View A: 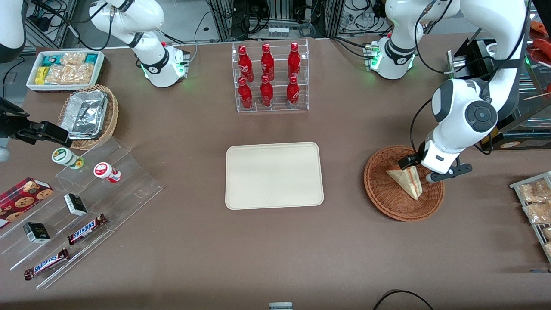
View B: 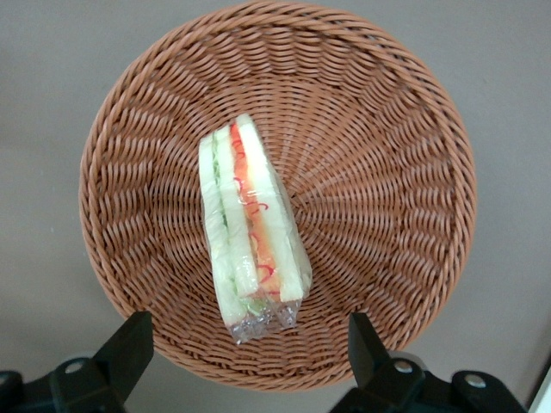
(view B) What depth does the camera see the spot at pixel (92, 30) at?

10.8 in

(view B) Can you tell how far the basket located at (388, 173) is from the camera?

11.0 in

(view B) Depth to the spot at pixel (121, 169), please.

10.2 in

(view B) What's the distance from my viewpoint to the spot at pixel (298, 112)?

10.7 in

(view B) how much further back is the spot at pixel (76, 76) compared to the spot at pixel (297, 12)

2.5 in

